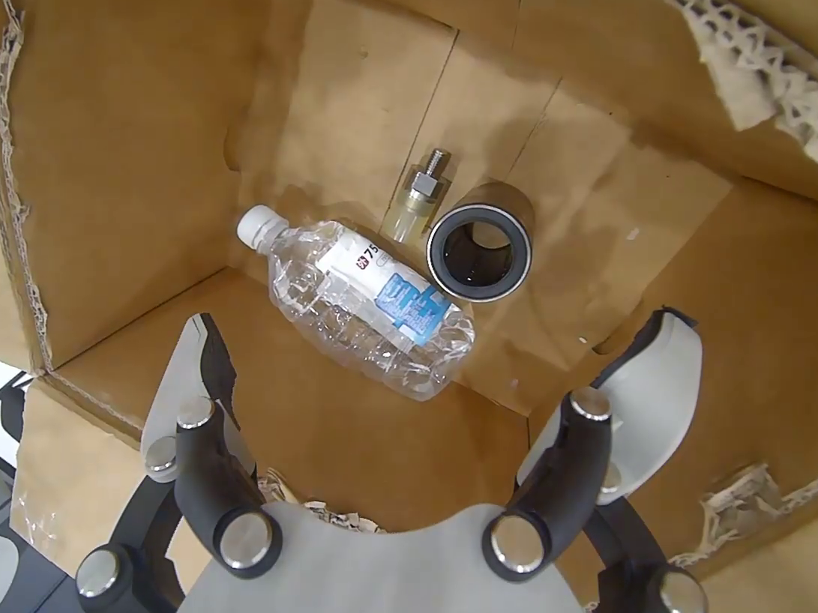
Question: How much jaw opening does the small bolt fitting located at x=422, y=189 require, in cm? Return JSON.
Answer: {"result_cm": 2.8}

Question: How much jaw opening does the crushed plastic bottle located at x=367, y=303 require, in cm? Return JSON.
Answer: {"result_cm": 8.3}

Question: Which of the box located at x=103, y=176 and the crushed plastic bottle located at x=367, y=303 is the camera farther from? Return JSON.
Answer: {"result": "crushed plastic bottle"}

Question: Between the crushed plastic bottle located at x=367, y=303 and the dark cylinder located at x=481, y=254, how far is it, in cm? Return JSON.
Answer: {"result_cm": 8.3}

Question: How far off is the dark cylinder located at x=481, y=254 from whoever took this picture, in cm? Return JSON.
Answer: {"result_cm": 21.2}

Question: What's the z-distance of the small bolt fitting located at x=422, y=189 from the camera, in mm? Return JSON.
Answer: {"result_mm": 226}

